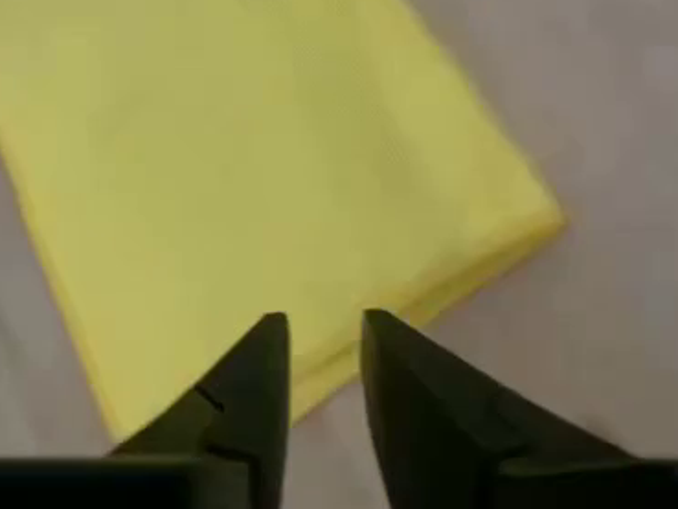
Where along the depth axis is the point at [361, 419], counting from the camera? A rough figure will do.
0.21 metres
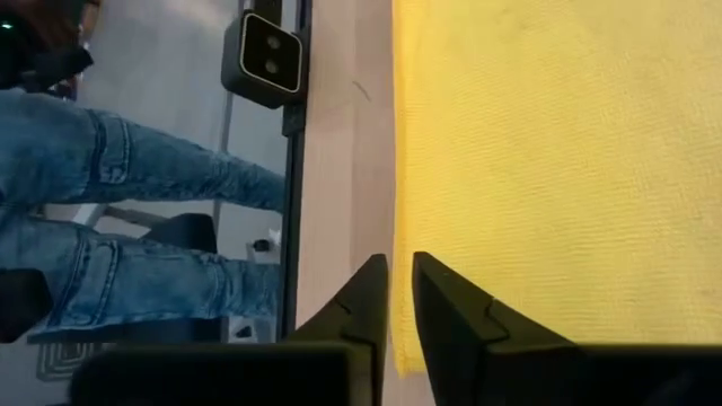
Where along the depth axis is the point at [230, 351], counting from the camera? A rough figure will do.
0.04 metres
